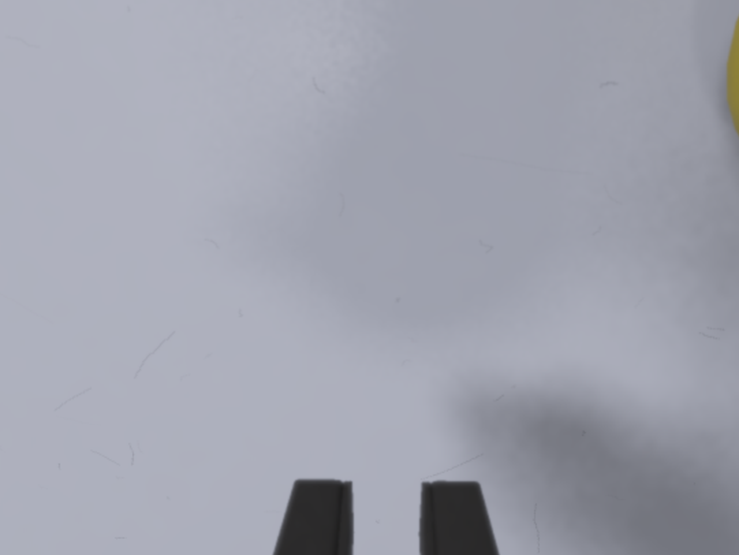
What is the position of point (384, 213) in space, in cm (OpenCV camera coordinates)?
(0.4, -1.7, 16.9)

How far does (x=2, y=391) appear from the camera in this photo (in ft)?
0.664

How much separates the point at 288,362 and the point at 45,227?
77 mm

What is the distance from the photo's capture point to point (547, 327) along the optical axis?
0.186 m

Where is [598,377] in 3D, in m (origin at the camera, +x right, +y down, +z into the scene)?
(0.071, 0.031, 0.194)

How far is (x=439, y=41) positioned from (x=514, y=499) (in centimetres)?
15.6

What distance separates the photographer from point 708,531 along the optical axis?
0.749ft

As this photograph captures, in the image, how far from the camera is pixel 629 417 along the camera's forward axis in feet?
0.663

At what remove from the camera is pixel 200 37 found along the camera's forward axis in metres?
0.148

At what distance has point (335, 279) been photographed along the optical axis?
0.588 ft

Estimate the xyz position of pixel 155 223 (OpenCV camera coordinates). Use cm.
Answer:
(-5.7, -1.4, 17.2)

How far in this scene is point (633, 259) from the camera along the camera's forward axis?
17.4 cm

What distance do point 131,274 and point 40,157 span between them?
0.038m

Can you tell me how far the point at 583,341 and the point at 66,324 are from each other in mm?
153

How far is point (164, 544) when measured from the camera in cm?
23.8

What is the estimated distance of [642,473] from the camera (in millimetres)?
215
